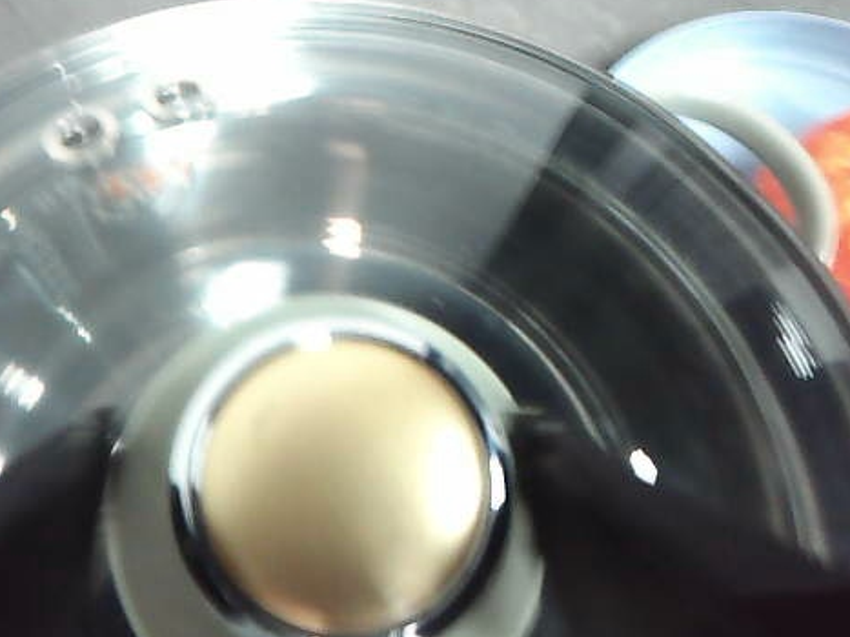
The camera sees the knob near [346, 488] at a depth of 10.9 centimetres.
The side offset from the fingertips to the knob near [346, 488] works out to 0.4 centimetres to the right.
